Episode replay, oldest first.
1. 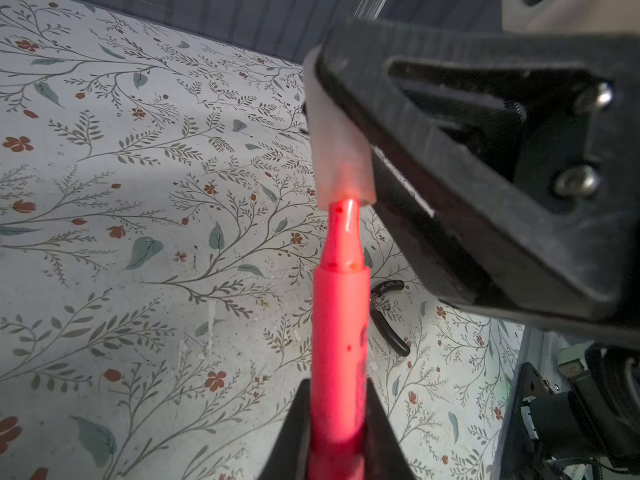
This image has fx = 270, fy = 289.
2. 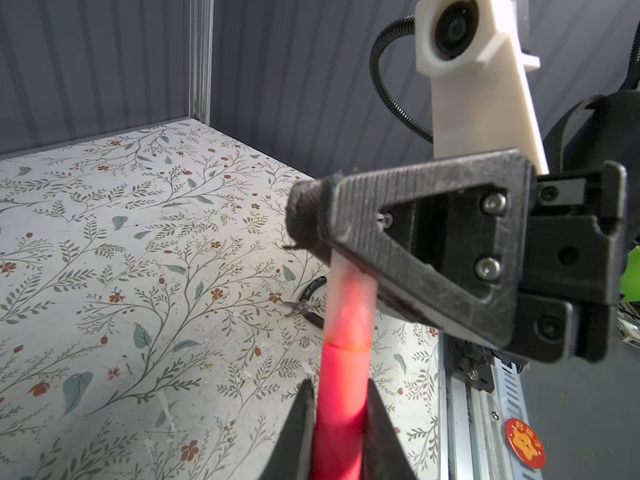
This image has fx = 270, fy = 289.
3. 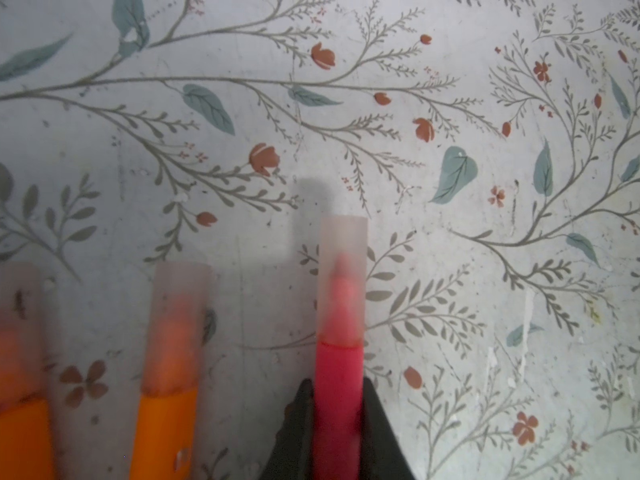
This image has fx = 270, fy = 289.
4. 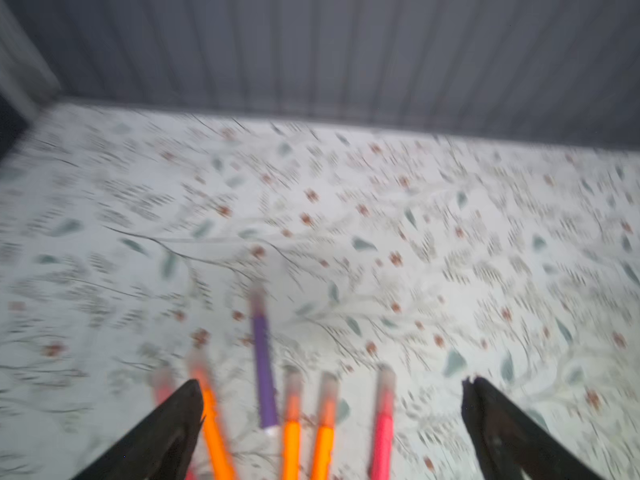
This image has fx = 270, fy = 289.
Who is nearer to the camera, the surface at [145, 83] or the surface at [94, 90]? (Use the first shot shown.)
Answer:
surface at [94, 90]
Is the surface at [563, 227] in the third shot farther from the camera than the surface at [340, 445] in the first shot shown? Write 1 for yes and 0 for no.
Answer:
1
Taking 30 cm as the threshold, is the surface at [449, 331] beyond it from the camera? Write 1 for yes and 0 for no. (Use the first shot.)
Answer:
1
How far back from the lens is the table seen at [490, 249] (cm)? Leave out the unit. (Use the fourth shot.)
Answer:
35
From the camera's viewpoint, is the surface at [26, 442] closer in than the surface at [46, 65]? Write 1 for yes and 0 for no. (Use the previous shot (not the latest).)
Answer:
1
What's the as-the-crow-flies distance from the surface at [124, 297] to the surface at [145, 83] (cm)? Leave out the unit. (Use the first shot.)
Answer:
26
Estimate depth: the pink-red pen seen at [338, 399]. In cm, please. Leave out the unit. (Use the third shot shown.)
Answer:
8
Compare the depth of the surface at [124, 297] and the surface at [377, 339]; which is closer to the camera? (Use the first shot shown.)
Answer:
surface at [124, 297]
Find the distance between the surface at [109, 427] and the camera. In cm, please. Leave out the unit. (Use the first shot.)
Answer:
16
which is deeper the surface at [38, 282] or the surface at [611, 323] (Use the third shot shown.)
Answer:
surface at [611, 323]
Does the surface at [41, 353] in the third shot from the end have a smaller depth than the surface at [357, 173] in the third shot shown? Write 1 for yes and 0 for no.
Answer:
0
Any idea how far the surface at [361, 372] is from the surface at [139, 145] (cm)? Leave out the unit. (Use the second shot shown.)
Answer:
65
